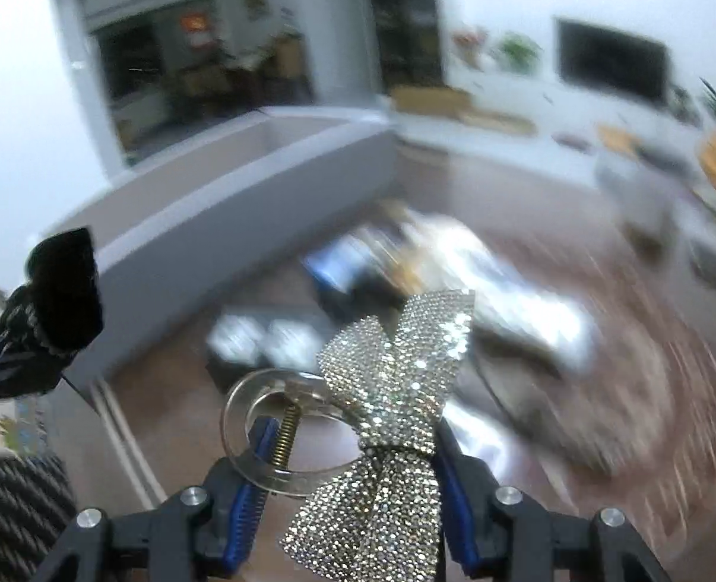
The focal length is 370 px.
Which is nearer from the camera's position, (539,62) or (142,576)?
(142,576)

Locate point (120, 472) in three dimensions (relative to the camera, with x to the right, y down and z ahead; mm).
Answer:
(-177, 130, 203)

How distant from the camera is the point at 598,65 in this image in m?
1.931

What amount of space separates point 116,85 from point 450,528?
5.024 m

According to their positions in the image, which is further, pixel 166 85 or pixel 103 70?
pixel 166 85

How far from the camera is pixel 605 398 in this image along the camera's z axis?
22.1 cm

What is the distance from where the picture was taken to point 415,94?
2.772 meters

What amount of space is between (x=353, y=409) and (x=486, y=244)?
0.328 metres

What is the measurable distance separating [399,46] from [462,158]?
3.386 metres

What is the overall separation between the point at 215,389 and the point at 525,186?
1.592 ft

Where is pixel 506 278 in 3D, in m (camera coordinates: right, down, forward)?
(0.122, -0.013, 0.285)

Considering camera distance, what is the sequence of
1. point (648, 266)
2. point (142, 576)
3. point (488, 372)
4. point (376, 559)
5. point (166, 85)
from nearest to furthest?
point (376, 559)
point (142, 576)
point (488, 372)
point (648, 266)
point (166, 85)

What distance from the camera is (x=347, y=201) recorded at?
450mm

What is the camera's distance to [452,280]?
29.4 centimetres

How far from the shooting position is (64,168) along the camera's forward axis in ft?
4.792

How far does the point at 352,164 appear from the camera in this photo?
16.85 inches

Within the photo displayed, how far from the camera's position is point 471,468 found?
0.280 feet

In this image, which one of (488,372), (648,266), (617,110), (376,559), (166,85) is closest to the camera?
(376,559)

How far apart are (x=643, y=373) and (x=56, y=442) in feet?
1.690

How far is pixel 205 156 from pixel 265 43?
4.987 metres

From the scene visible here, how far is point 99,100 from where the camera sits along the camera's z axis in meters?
2.226

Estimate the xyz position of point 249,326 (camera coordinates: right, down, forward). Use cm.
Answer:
(-8.4, 2.7, 27.3)
